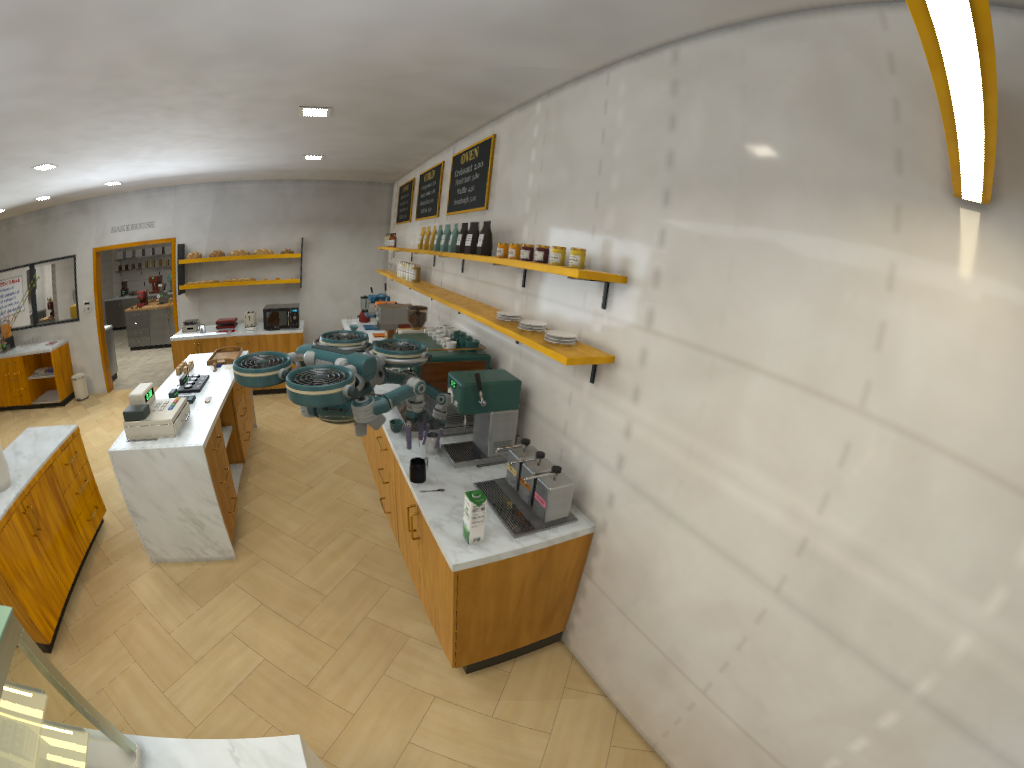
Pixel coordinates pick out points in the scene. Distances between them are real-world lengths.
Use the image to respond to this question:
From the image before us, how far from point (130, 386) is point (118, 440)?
4.41m

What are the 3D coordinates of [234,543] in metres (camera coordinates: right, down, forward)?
(-2.004, 1.152, 2.276)

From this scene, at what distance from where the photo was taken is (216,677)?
51.11 inches

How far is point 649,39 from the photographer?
41.98 inches

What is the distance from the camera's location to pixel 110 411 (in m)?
3.51

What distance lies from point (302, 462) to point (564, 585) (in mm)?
2824

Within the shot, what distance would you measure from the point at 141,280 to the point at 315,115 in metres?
10.72

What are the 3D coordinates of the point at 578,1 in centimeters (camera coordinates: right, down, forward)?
(22.2, -127.5, 90.2)

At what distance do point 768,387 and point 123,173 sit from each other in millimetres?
5621

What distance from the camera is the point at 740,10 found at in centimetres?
71.9

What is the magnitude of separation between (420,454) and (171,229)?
5214mm

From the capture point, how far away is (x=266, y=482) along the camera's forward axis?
3050 millimetres

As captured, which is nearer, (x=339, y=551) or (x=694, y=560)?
(x=694, y=560)

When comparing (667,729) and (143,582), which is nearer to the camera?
(667,729)

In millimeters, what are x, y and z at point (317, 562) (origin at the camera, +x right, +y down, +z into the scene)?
(-1316, 1208, 2330)

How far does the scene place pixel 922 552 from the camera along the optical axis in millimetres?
545

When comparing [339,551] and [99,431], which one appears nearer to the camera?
[339,551]

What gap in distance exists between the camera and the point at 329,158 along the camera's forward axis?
11.464 ft

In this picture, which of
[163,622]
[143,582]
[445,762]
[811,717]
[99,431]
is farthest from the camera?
[99,431]

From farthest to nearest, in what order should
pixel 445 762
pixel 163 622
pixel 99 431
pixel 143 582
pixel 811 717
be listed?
1. pixel 99 431
2. pixel 143 582
3. pixel 163 622
4. pixel 445 762
5. pixel 811 717

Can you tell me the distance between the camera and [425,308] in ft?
10.76

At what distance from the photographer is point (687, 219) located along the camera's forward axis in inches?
46.58

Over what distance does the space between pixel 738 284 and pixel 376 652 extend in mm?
2364
